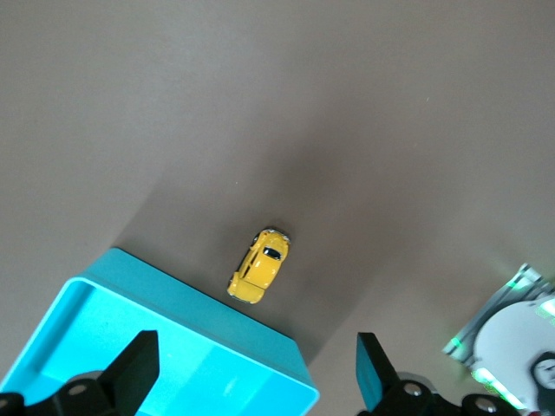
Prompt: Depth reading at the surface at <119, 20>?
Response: 0.352 meters.

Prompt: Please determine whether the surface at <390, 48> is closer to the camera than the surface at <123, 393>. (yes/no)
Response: No.

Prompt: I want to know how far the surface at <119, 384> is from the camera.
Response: 0.114 meters.

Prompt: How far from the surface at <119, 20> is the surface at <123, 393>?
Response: 0.373 meters.

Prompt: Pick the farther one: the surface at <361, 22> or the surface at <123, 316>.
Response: The surface at <123, 316>.

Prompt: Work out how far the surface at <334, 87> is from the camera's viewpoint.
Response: 0.405 meters.

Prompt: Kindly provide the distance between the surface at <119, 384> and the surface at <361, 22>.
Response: 0.419 meters.

